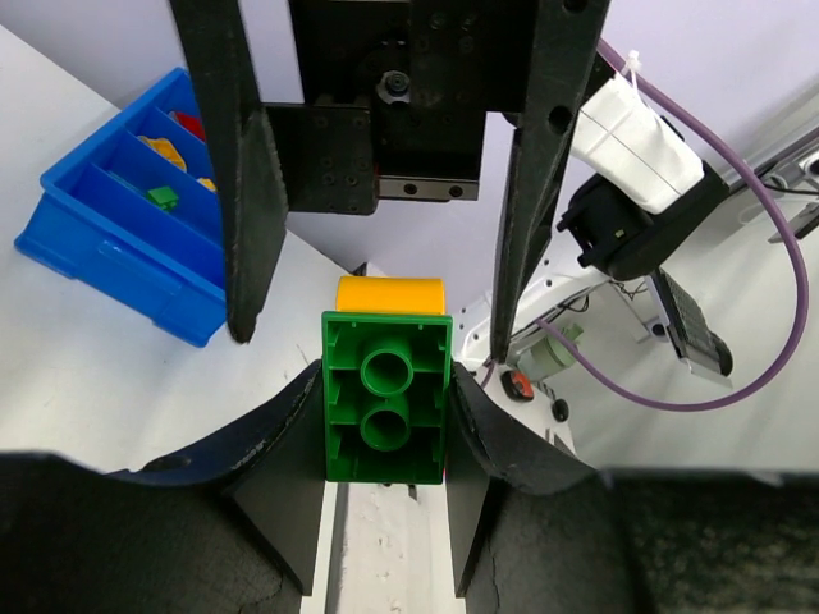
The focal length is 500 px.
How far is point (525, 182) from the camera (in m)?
0.159
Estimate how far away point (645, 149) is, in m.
0.371
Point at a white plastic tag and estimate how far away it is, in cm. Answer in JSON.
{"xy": [636, 128], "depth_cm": 35.0}
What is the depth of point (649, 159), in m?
0.381
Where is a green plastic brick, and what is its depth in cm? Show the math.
Position in the image: (387, 401)
Endpoints: (381, 483), (388, 315)
Size in the image = √((388 − 381)² + (483 − 315)²) = 168 px
Actual size ≈ 4.5 cm
Distance from the camera = focal length × actual size / size in the image = 500 × 4.5 / 168 = 13.4 cm
